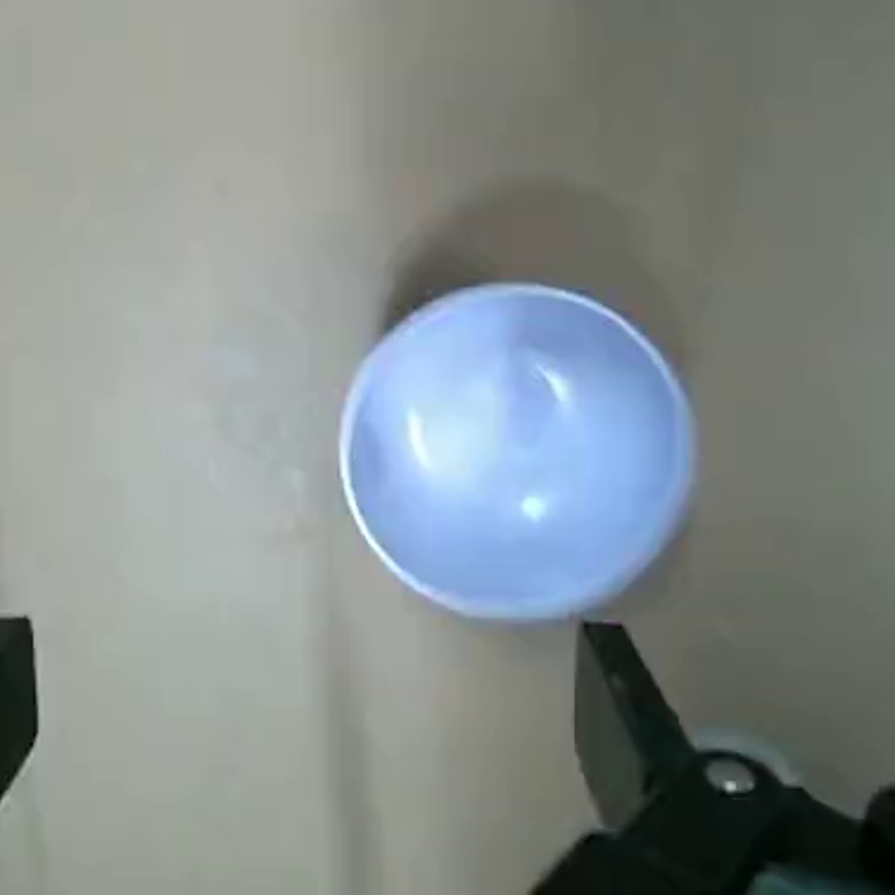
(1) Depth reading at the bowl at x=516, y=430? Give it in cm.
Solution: 40.2 centimetres
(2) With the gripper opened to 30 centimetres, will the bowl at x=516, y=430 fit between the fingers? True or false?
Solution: True
